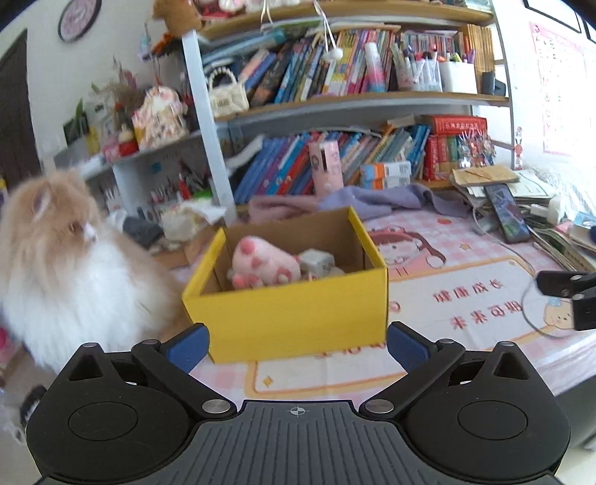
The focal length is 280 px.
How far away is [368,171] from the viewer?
744 millimetres

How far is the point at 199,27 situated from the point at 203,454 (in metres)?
0.89

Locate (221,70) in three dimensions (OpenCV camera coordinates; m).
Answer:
(-0.220, -0.523, 0.631)

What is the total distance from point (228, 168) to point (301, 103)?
0.932ft

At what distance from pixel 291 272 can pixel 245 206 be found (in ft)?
1.66

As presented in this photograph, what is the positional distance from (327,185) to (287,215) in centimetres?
14.4

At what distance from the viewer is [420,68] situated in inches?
22.48

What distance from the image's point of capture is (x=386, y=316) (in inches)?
12.74

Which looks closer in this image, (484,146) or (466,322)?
(466,322)

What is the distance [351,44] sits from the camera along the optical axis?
0.62 m

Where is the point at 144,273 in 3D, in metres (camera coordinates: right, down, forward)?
(-0.230, 0.024, 0.366)

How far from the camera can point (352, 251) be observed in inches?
19.69

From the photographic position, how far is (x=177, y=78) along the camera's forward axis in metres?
0.78

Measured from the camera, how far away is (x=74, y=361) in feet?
0.22

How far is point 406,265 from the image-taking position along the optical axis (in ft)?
1.62

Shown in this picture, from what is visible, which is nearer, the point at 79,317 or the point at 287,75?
the point at 79,317

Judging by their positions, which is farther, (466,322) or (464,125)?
(464,125)
